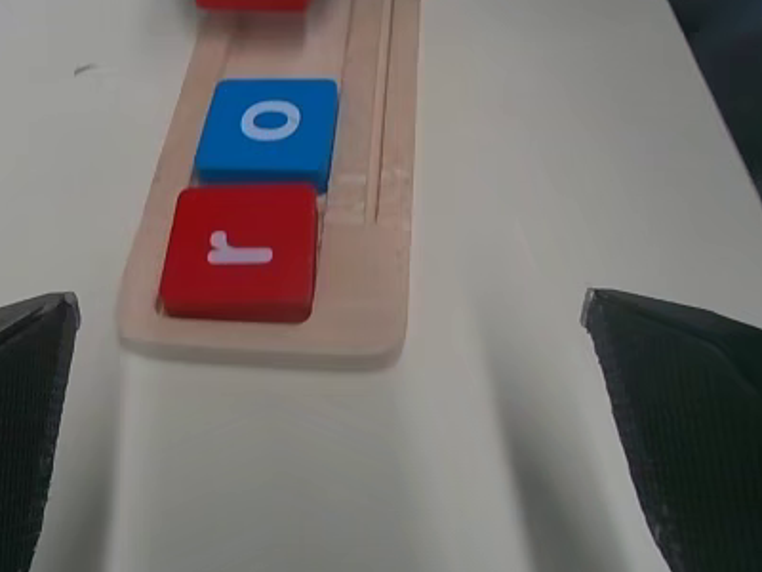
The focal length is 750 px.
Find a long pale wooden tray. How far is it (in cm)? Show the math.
Location: (359, 35)
Opposite edges: (171, 123), (413, 133)
Apparent size = sqrt((413 - 171)**2 + (133 - 123)**2) = 242 px
Actual size ~ 5.7 cm
Depth = focal length * actual size / apparent size = 750 * 5.7 / 242 = 17.7 cm
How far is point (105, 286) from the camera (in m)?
0.160
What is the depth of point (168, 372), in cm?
14.5
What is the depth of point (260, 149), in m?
0.159
